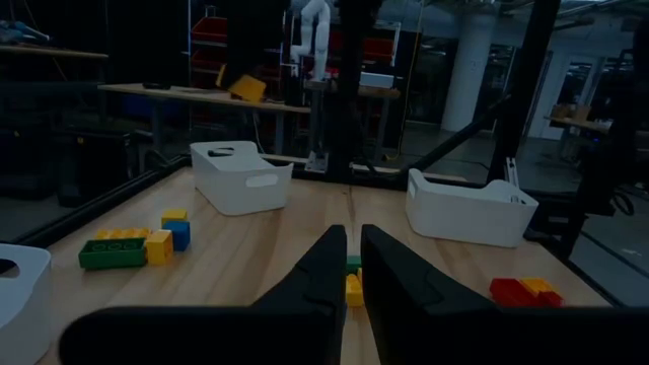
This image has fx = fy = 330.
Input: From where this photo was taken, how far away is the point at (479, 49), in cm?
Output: 453.4 cm from the camera.
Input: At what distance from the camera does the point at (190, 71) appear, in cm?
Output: 346.2 cm or so.
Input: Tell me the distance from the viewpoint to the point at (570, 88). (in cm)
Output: It's 460.1 cm away.
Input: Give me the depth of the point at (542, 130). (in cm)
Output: Roughly 478.0 cm.
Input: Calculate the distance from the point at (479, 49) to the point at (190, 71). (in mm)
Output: About 3788 mm, straight-line.
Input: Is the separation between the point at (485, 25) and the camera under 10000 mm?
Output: yep
